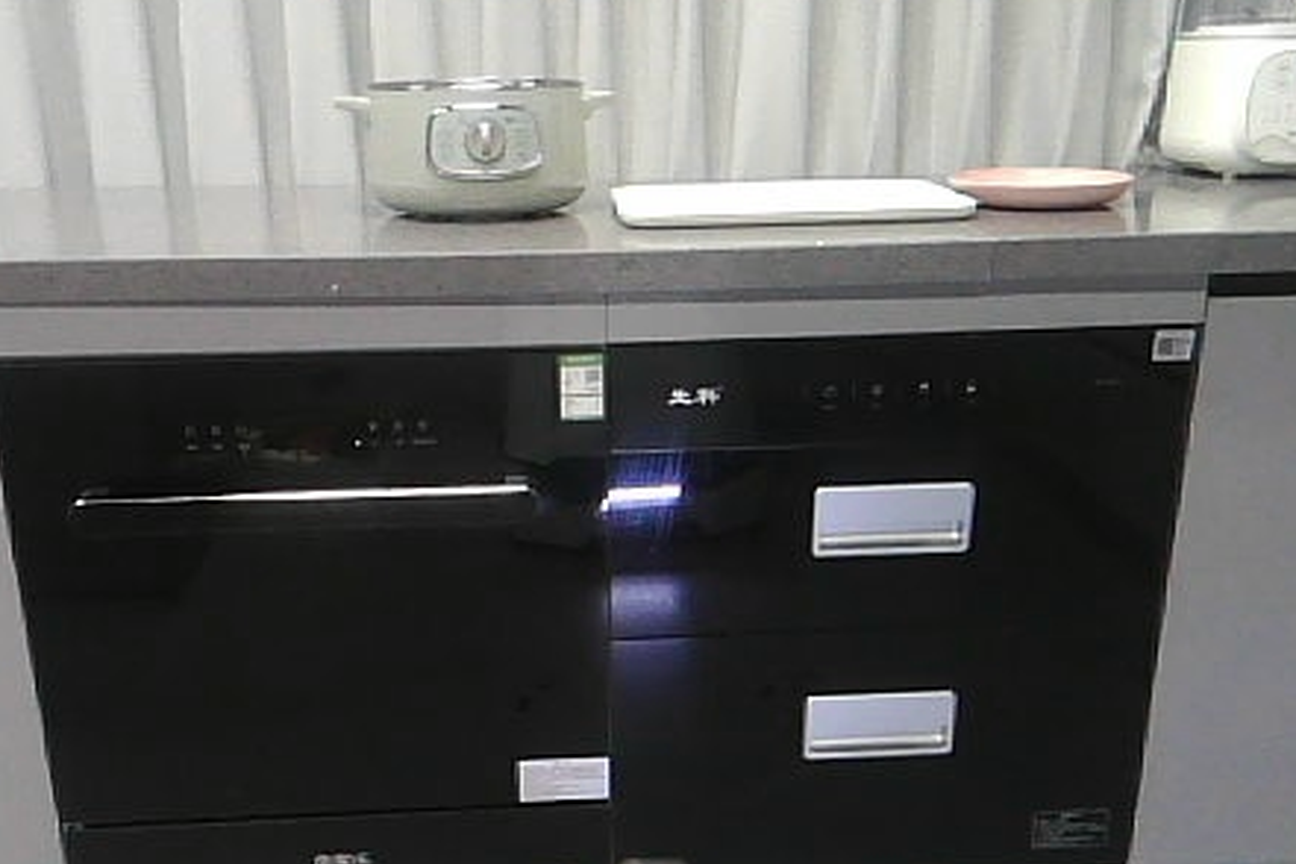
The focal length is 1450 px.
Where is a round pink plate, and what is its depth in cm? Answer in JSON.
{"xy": [1009, 189], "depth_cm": 155.1}
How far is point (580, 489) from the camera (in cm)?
145.5
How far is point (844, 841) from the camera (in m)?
1.638
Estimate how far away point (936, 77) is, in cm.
194.9
